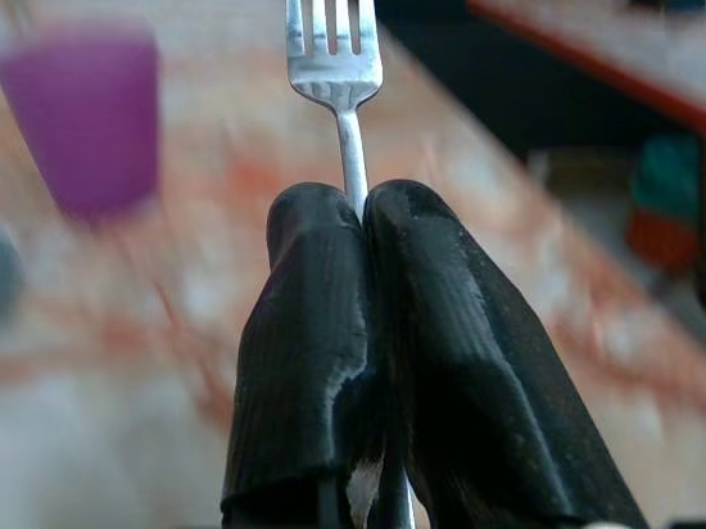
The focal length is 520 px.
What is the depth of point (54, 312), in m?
0.207
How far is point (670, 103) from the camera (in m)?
0.449
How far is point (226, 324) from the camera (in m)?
0.203
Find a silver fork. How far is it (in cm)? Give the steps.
Location: (339, 80)
Opposite edges: (288, 72), (381, 67)
Apparent size = √((381 - 288)² + (72 - 67)²) = 93 px
Actual size ≈ 2.3 cm
Distance from the camera = focal length × actual size / apparent size = 520 × 2.3 / 93 = 12.9 cm
